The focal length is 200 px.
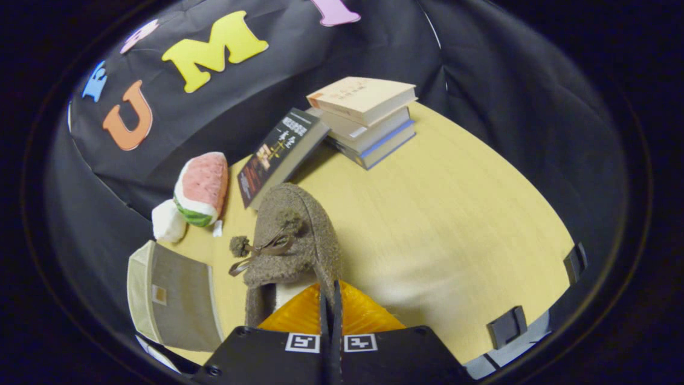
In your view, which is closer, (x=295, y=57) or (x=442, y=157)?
(x=442, y=157)

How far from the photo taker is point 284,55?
0.493 metres

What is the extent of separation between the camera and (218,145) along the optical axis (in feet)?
2.102

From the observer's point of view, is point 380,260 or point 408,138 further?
point 408,138

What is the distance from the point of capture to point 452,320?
16.2 cm

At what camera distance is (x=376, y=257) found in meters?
0.273

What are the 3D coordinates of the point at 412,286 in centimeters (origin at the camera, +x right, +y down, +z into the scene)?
(9.6, 14.5, 22.0)

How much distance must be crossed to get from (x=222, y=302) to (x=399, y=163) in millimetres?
511

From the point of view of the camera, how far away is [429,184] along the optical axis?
33.4cm

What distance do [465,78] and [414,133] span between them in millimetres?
527

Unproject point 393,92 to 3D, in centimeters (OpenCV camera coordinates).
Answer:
(10.8, -24.1, 34.9)

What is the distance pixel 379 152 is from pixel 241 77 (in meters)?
0.581

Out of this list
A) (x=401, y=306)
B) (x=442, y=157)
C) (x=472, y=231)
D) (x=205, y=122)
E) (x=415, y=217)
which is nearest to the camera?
(x=401, y=306)

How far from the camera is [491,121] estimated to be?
55.1 cm

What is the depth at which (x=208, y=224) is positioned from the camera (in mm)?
414

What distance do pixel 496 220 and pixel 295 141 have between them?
1.362 ft

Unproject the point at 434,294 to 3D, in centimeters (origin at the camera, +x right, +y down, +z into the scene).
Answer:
(12.4, 15.3, 20.1)

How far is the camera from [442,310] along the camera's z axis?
0.179 meters

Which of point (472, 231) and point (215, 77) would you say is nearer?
point (472, 231)

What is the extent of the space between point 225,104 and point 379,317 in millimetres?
783

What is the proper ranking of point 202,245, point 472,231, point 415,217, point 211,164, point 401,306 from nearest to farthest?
1. point 401,306
2. point 472,231
3. point 415,217
4. point 202,245
5. point 211,164

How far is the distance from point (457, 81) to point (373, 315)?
0.973 meters

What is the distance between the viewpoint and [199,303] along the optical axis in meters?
0.249
